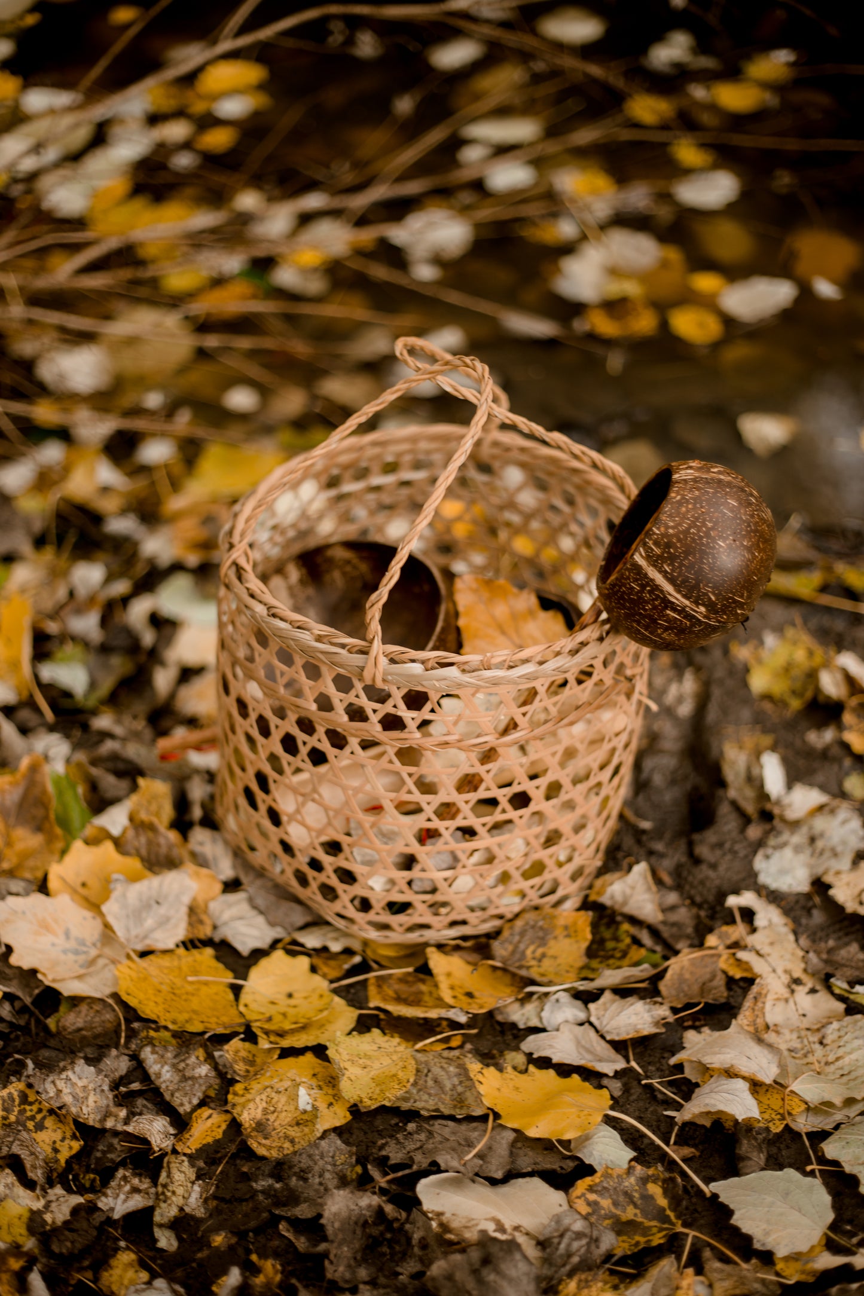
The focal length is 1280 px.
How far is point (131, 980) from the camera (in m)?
0.664
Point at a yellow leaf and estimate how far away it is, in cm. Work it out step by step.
Location: (540, 1100)
Edges: (472, 1078), (603, 1115)
Size in pixels = sqrt((603 - 472)^2 + (1115 - 1078)^2) = 136 px
Actual size: about 6.7 cm
Distance from the camera = focal length * actual size / size in pixels = 1280 * 6.7 / 136 = 63.1 cm
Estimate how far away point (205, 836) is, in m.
0.773
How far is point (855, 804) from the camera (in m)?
0.797
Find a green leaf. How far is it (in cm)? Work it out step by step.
Location: (69, 806)
Edges: (60, 774), (70, 845)
Size in pixels = sqrt((70 - 60)^2 + (845 - 774)^2) = 72 px
Actual size: about 4.3 cm
Distance from the camera = focal length * actual size / size in pixels = 1280 * 4.3 / 72 = 76.4 cm
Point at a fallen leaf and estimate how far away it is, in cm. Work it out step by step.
Location: (781, 978)
Edges: (749, 892), (805, 1046)
Size in pixels = sqrt((805 - 749)^2 + (1046 - 892)^2) = 164 px
Actual size: about 9.0 cm
Distance from the camera = focal length * actual size / size in pixels = 1280 * 9.0 / 164 = 70.2 cm
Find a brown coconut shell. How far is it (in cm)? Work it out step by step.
Location: (687, 558)
Edges: (632, 639), (741, 477)
Size in pixels = sqrt((741 - 632)^2 + (639 - 477)^2) = 195 px
Actual size: about 9.5 cm
Distance from the camera = focal length * actual size / size in pixels = 1280 * 9.5 / 195 = 62.4 cm
